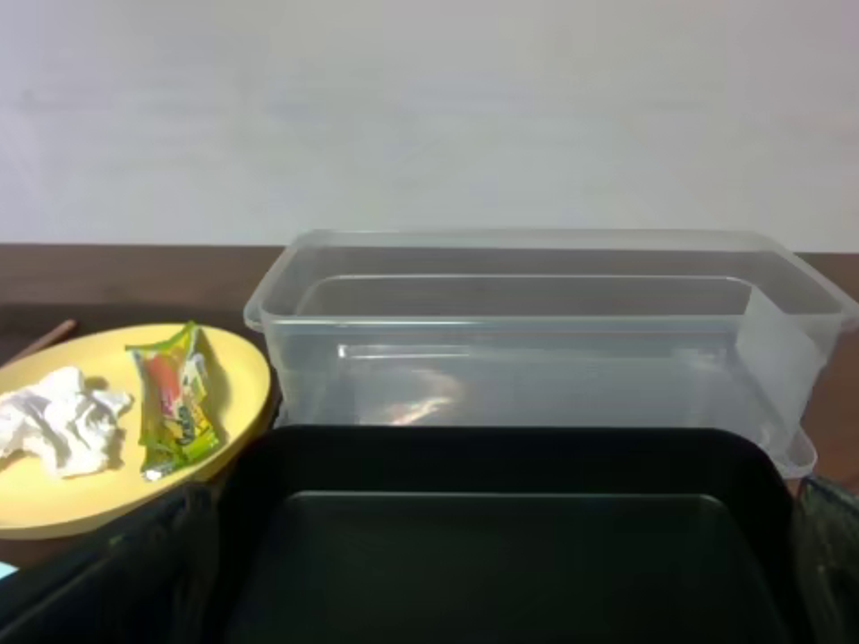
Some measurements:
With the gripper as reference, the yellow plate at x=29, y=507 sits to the left.
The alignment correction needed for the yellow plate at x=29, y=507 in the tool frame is 24cm left and 14cm down.
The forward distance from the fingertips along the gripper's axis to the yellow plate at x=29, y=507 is 16cm.
